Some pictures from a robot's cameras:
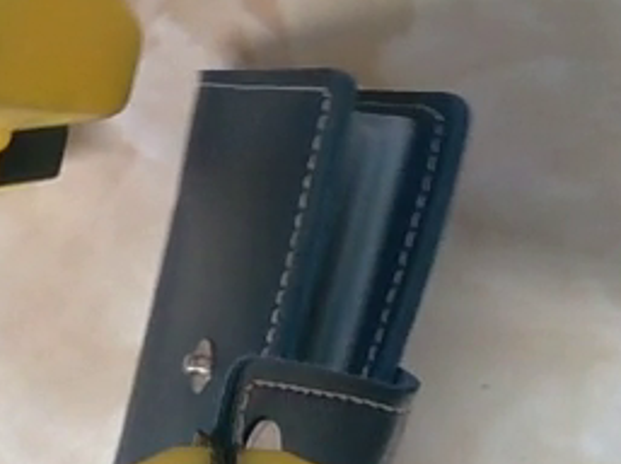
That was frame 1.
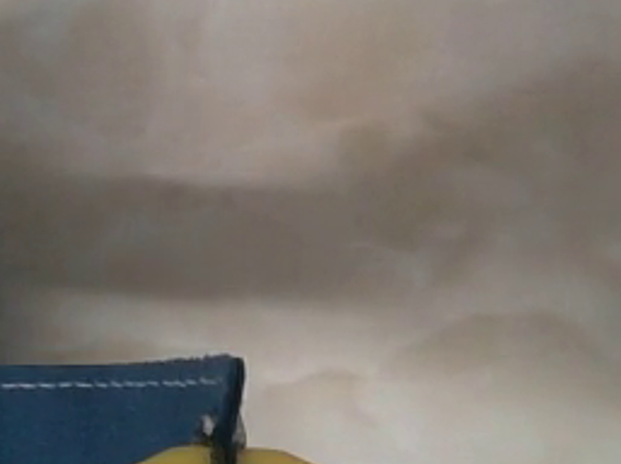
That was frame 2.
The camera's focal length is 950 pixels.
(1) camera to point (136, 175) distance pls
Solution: Approximately 16.5 cm.
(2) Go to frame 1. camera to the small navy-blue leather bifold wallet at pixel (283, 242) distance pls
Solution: Approximately 14.4 cm.
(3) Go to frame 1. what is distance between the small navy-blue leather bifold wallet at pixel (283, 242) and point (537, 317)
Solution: Approximately 6.5 cm.
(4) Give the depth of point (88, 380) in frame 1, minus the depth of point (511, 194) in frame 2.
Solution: 7.2 cm.
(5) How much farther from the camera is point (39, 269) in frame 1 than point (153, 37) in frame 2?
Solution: 6.2 cm.
